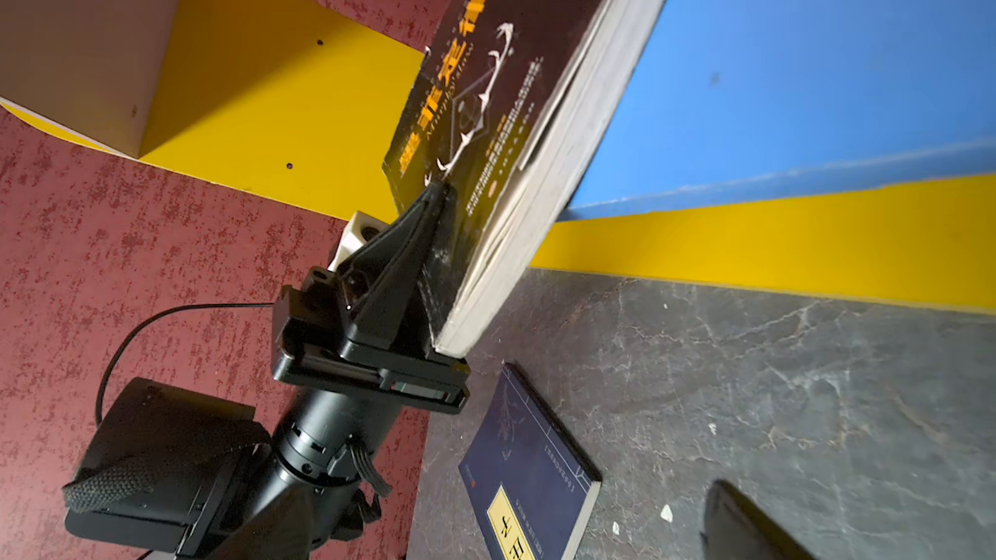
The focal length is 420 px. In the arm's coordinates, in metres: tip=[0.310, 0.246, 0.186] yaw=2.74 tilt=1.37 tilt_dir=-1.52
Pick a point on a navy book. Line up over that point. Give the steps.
Navy book: pixel (530, 479)
Going straight down, the gripper lands at: (912, 532)
Error right in the image ≈ -0.255 m
Error up in the image ≈ 0.058 m
Image right, in the arm's axes = (cos(yaw), sin(yaw)) = (cos(2.74), sin(2.74)) = (-0.920, 0.391)
Image up, in the arm's axes = (-sin(yaw), cos(yaw)) = (-0.391, -0.920)
Move = error right × image right + error up × image up = -0.255 × (-0.920, 0.391) + 0.058 × (-0.391, -0.920) = (0.212, -0.153) m
Goal = tip + move = (0.310, 0.246) + (0.212, -0.153) = (0.522, 0.093) m
Length of the move = √(0.212² + (-0.153)²) = 0.261 m
Already lined up (within 0.02 m)? 0.261 ≥ 0.02, so no
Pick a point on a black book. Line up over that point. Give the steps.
Black book: pixel (547, 25)
Going straight down, the gripper lands at: (912, 532)
Error right in the image ≈ 0.034 m (measured in the arm's xy plane; from this camera angle, the point appears left of the landing spot)
Error up in the image ≈ 0.146 m
Image right, in the arm's axes = (cos(yaw), sin(yaw)) = (cos(2.74), sin(2.74)) = (-0.920, 0.391)
Image up, in the arm's axes = (-sin(yaw), cos(yaw)) = (-0.391, -0.920)
Move = error right × image right + error up × image up = 0.034 × (-0.920, 0.391) + 0.146 × (-0.391, -0.920) = (-0.088, -0.121) m
Goal = tip + move = (0.310, 0.246) + (-0.088, -0.121) = (0.222, 0.125) m
Length of the move = √((-0.088)² + (-0.121)²) = 0.150 m
Already lined up (within 0.02 m)? 0.150 ≥ 0.02, so no
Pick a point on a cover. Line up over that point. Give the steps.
Cover: pixel (498, 69)
Going straight down, the gripper lands at: (912, 532)
Error right in the image ≈ 0.003 m
Error up in the image ≈ 0.162 m
Image right, in the arm's axes = (cos(yaw), sin(yaw)) = (cos(2.74), sin(2.74)) = (-0.920, 0.391)
Image up, in the arm's axes = (-sin(yaw), cos(yaw)) = (-0.391, -0.920)
Move = error right × image right + error up × image up = 0.003 × (-0.920, 0.391) + 0.162 × (-0.391, -0.920) = (-0.066, -0.148) m
Goal = tip + move = (0.310, 0.246) + (-0.066, -0.148) = (0.244, 0.098) m
Length of the move = √((-0.066)² + (-0.148)²) = 0.162 m
Already lined up (within 0.02 m)? 0.162 ≥ 0.02, so no
